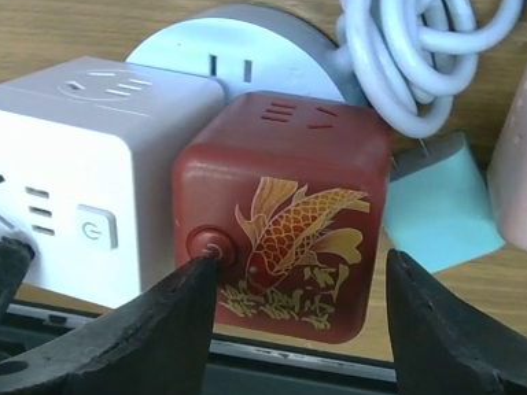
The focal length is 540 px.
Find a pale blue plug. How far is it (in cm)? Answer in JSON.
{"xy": [437, 213], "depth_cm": 20.1}
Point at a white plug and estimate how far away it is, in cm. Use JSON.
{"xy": [67, 148], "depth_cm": 14.1}
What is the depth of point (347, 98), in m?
0.183
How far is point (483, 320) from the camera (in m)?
0.096
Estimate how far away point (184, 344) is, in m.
0.118
